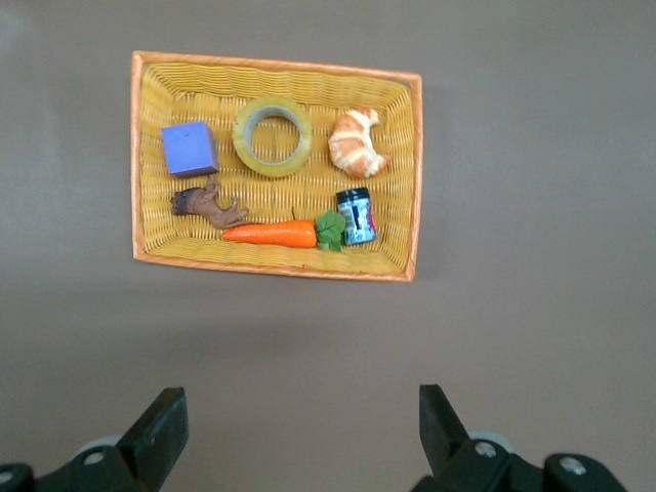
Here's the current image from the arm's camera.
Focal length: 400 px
Prompt: Find the left/right offset of the croissant near (354, 154) relative to the tips of the gripper. Measure in cm.
Response: 4.8 to the right

Prompt: How far is the small can near (354, 202) from the end of the gripper fingers? Measure in cm.
Response: 42.4

Prompt: What's the distance from my viewpoint to the croissant near (354, 154)? Measure in cm.
Response: 56.2

